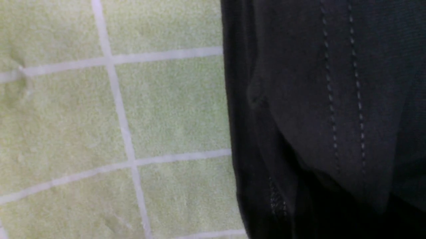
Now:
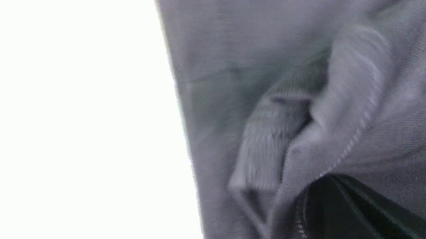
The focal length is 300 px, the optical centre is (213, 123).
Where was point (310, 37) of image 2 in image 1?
out of view
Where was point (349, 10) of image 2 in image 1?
out of view
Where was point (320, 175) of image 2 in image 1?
moved
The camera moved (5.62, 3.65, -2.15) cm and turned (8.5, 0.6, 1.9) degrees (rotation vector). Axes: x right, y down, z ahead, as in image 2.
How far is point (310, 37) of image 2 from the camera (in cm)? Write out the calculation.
In image 1: out of view, so can't triangulate
Depth by eye ≈ 12.3 cm
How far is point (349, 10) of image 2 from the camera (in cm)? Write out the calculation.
In image 1: out of view, so can't triangulate
Depth by eye ≈ 11.9 cm
